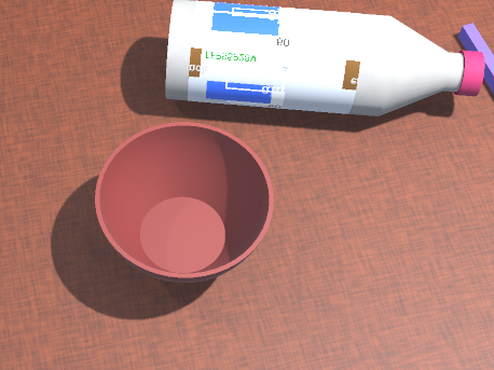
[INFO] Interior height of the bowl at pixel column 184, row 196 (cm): 5.0 centimeters
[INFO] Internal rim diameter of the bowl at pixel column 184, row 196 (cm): 10.2 centimeters
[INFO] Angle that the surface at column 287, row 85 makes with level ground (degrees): 69°
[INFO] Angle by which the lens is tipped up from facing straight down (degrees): 31°
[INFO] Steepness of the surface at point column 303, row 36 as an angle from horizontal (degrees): 11°
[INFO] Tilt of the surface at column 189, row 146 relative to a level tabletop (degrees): 68°
